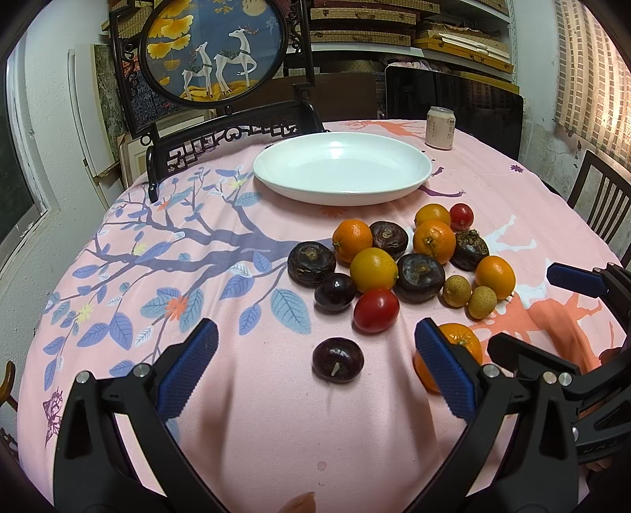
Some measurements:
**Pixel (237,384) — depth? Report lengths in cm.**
Roughly 14 centimeters

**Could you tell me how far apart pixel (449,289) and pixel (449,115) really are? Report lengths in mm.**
Roughly 424 millimeters

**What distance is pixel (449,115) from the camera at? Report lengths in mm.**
Roughly 391 millimeters

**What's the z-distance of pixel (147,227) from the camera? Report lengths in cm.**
Roughly 30 centimeters

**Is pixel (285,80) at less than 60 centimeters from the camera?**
No

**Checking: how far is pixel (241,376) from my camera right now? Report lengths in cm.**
Roughly 14 centimeters

